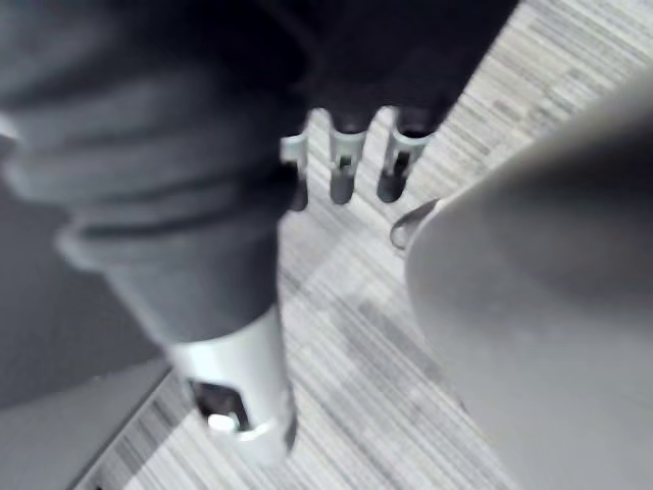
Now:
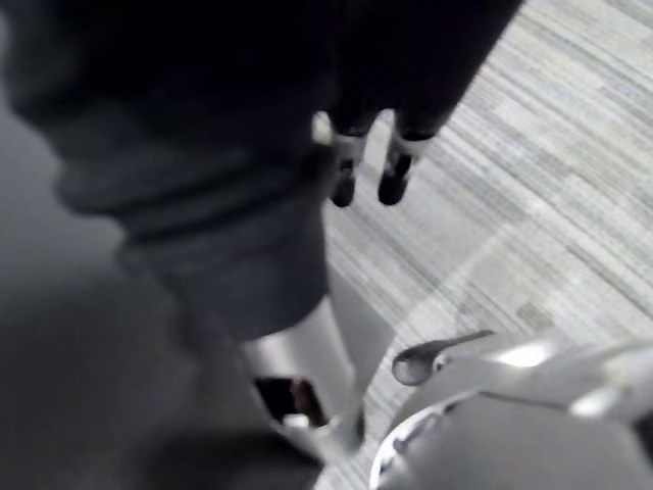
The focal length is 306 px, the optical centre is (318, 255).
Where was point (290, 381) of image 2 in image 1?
on the gripper
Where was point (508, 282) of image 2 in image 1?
[355, 297]
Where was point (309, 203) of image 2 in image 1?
on the gripper
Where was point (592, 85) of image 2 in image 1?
hidden
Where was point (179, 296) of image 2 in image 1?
on the gripper
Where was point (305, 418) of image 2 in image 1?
on the gripper
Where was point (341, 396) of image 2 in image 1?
on the gripper
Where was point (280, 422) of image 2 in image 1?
on the gripper
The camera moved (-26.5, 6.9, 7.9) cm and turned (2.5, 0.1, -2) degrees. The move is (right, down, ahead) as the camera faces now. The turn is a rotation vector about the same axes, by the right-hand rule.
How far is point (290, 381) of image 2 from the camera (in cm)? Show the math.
Match in image 1: it moves with the camera, so can't triangulate
Depth by eye ≈ 7.1 cm
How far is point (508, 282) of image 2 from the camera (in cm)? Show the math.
Match in image 1: (355, 297)
Lens distortion: small
Corrected for the turn = (355, 297) rotated by (-2.5, -0.1, 2) degrees = (353, 312)
Parallax in x = 353 − 508 = -155 px
Pixels from centre = 353 − 318 = 35 px
Depth = (focal length × move right − pixels from centre × move ahead) ÷ parallax = (306 × (-26.5) − 35 × 7.9) ÷ (-155) = (-8109 − 276.5) ÷ (-155) = -8385.5 ÷ (-155) = 54.1 cm
